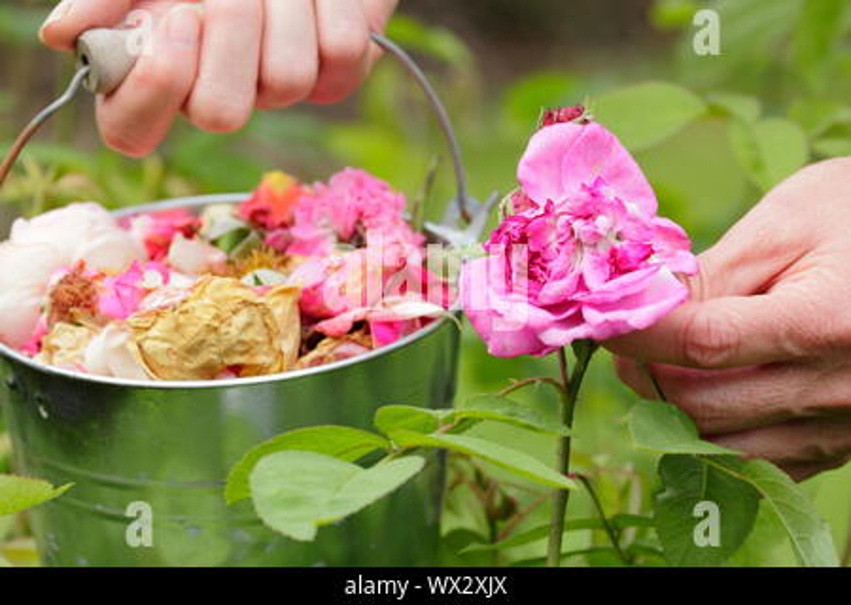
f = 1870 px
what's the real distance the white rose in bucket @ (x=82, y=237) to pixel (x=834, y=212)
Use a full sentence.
The 3D distance between the white rose in bucket @ (x=82, y=237) and pixel (x=834, y=212) comes to 25.4 cm.

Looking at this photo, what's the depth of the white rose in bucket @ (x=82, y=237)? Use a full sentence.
The distance from the camera to the white rose in bucket @ (x=82, y=237) is 62.9 cm.

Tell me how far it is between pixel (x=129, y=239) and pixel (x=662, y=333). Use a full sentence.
A string stretched from pixel (x=129, y=239) to pixel (x=662, y=333) would measure 22.8 cm.

